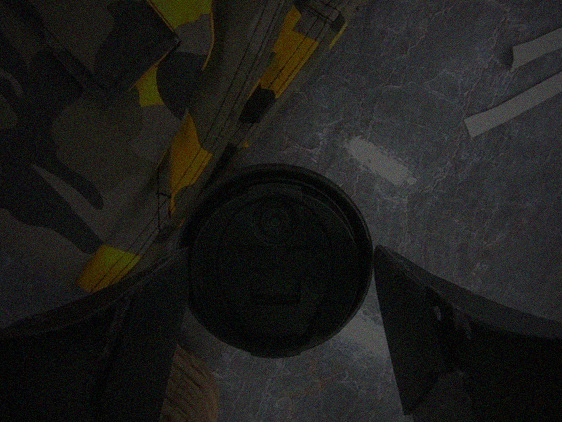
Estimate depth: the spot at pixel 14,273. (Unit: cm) 24.3
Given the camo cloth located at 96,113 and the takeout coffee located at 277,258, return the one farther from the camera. camo cloth
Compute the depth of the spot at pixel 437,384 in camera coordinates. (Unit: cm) 8.8
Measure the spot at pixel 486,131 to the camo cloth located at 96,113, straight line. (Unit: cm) 25.4
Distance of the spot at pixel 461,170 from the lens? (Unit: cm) 24.5
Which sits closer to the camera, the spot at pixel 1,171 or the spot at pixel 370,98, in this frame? spot at pixel 1,171
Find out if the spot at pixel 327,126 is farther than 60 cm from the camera No.
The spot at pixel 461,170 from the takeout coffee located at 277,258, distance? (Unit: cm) 17.2
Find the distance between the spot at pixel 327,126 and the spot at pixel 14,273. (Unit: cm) 24.6
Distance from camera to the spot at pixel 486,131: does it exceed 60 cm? No.
